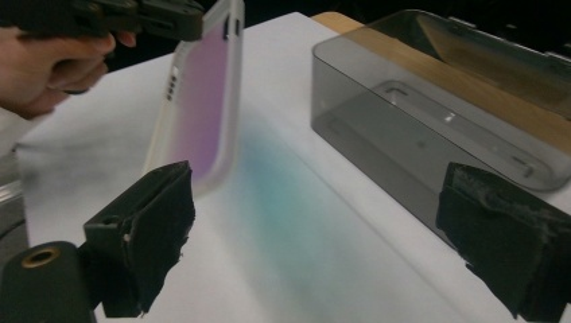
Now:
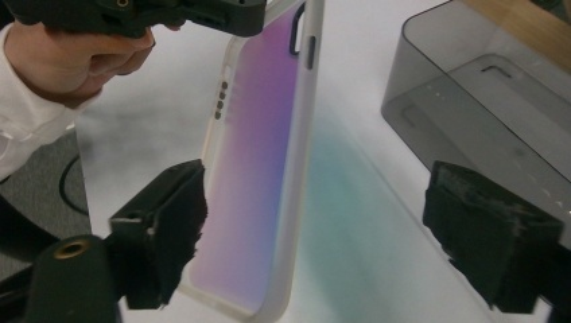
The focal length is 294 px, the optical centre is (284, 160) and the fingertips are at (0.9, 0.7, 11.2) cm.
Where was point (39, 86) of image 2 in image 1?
out of view
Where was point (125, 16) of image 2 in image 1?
[94, 17]
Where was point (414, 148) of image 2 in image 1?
[342, 151]
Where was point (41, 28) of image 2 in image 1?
[13, 35]
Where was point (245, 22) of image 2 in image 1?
[189, 27]
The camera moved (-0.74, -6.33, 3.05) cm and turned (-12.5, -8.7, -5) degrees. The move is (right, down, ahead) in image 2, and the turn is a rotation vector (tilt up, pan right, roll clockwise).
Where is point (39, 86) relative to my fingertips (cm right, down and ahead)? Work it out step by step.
In image 1: out of view, so can't triangulate
Depth ≈ 19.6 cm
Right of the camera ≈ -16.5 cm
Down from the camera ≈ -5.0 cm
From the fingertips = (right, down, depth) - fingertips = (-16.5, -5.0, 19.6) - (0.9, 0.7, 11.2) = (-17.4, -5.7, 8.4) cm
If I closed now, would that point be between the fingertips? no
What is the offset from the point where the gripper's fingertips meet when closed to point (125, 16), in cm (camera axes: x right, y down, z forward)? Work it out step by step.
In image 1: (94, 17)
Lens distortion: small
Without the rotation = (94, 17) rotated by (12.5, 8.7, 5) degrees = (147, -72)
Disparity in y = -72 - 16 = -88 px
Pixels from centre = -72 - 160 = -232 px
Depth = (focal length · move down - pixels from centre · move ahead) / disparity = (294 · (-6.33) - (-232) · 3.05) / (-88) = (-1861.02 - (-707.6)) / (-88) = -1153.42 / (-88) = 13.1 cm
Right of the camera = (x - centre x) · depth / focal length = (125 - 284) · 13.1 / 294 = -7.1 cm
Down from the camera = (y - centre y) · depth / focal length = (16 - 160) · 13.1 / 294 = -6.4 cm
From the fingertips = (right, down, depth) - fingertips = (-7.1, -6.4, 13.1) - (0.9, 0.7, 11.2) = (-8.0, -7.1, 1.9) cm
If I closed now, would that point be between the fingertips? no
